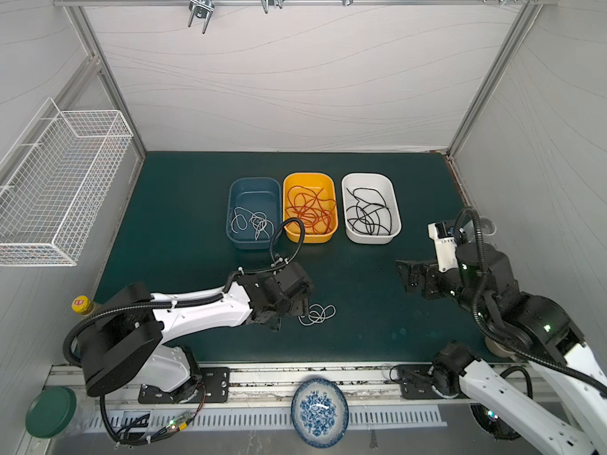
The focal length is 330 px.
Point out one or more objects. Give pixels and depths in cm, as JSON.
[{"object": "blue plastic bin", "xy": [255, 205], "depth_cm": 108.2}, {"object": "white wire basket", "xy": [38, 207], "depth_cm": 68.6}, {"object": "clear measuring cup", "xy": [485, 222], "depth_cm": 82.3}, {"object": "white plastic bin", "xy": [372, 215], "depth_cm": 104.8}, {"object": "blue white patterned plate", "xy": [319, 413], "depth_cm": 71.0}]
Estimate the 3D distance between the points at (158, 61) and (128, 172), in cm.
43.4
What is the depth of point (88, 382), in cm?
41.7
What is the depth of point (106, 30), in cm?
90.7
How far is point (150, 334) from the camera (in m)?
0.432
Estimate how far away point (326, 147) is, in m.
1.250
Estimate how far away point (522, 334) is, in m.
0.448
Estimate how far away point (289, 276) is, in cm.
65.6
